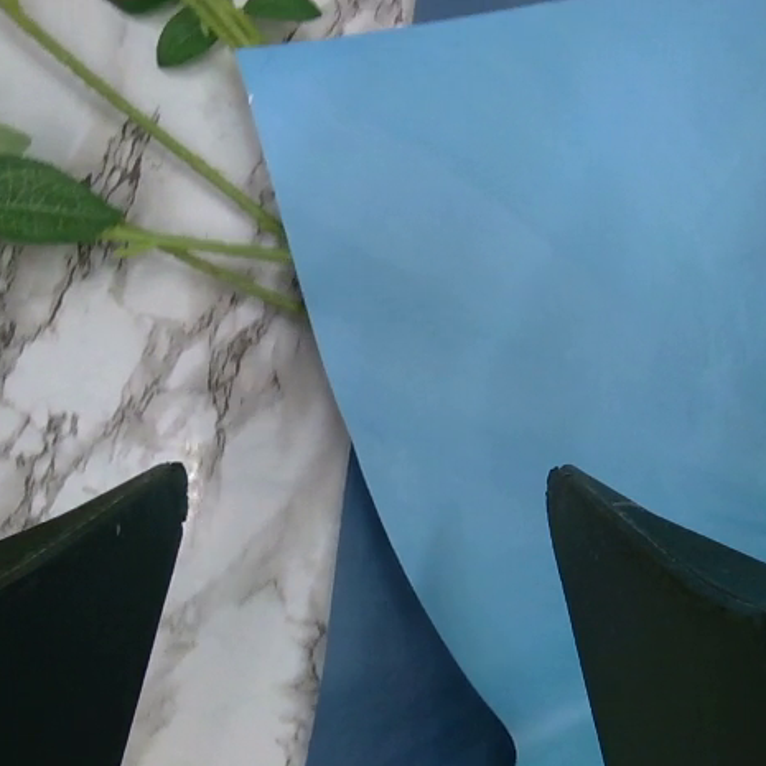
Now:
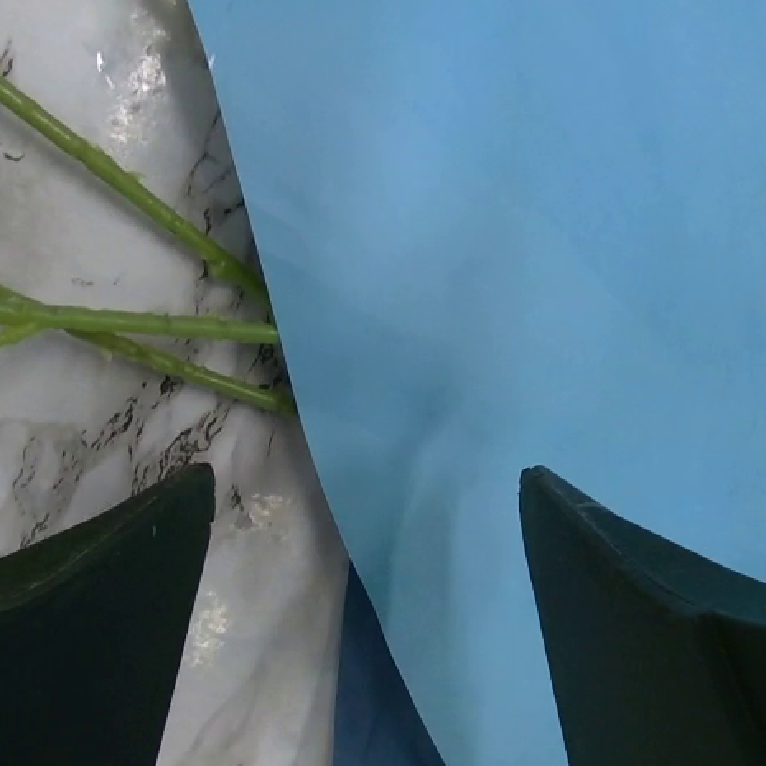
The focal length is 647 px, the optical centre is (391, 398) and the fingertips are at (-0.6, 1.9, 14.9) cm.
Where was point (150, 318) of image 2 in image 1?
[214, 241]
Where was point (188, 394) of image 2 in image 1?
[247, 306]
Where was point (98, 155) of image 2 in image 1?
[197, 160]
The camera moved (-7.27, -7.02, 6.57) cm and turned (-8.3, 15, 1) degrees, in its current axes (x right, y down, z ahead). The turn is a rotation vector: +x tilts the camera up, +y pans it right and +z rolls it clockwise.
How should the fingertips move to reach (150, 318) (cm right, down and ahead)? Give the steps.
In image 1: (214, 241)
Lens distortion: small
With the camera's turn undone = (214, 241) rotated by (8.3, -15, -1) degrees = (-7, 116)
Parallax in y = 116 - 318 = -202 px
Pixels from centre = 116 - 398 = -282 px
Depth = (focal length * move down - pixels from centre * move ahead) / parallax = (647 * (-7.02) - (-282) * 6.57) / (-202) = (-4541.94 - (-1852.74)) / (-202) = -2689.2 / (-202) = 13.3 cm
Right of the camera = (x - centre x) * depth / focal length = (150 - 391) * 13.3 / 647 = -5.0 cm
Down from the camera = (y - centre y) * depth / focal length = (318 - 398) * 13.3 / 647 = -1.6 cm
From the fingertips = (right, down, depth) - fingertips = (-5.0, -1.6, 13.3) - (-0.6, 1.9, 14.9) = (-4.4, -3.5, -1.6) cm
Is that point where the fingertips would close? no
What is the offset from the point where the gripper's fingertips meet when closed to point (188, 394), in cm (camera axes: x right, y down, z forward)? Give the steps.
In image 1: (247, 306)
Lens distortion: small
With the camera's turn undone = (247, 306) rotated by (8.3, -15, -1) degrees = (42, 197)
Parallax in y = 197 - 394 = -197 px
Pixels from centre = 197 - 398 = -201 px
Depth = (focal length * move down - pixels from centre * move ahead) / parallax = (647 * (-7.02) - (-201) * 6.57) / (-197) = (-4541.94 - (-1320.57)) / (-197) = -3221.37 / (-197) = 16.4 cm
Right of the camera = (x - centre x) * depth / focal length = (188 - 391) * 16.4 / 647 = -5.1 cm
Down from the camera = (y - centre y) * depth / focal length = (394 - 398) * 16.4 / 647 = -0.1 cm
From the fingertips = (right, down, depth) - fingertips = (-5.1, -0.1, 16.4) - (-0.6, 1.9, 14.9) = (-4.5, -2.0, 1.5) cm
Is that point where the fingertips would close? no
